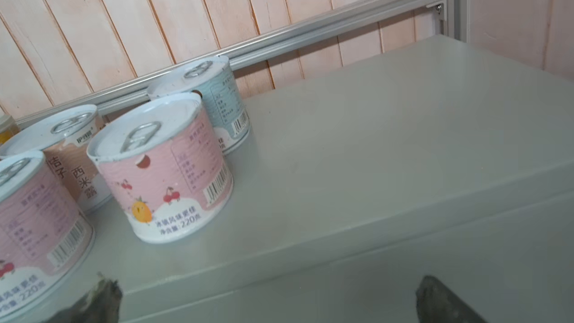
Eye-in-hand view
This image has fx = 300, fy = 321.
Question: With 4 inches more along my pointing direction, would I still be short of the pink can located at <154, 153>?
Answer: no

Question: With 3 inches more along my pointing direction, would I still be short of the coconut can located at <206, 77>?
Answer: yes

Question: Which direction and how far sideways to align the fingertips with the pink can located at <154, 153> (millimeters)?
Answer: 58 millimeters to the left

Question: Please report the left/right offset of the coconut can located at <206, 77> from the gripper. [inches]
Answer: 1.7 inches to the left

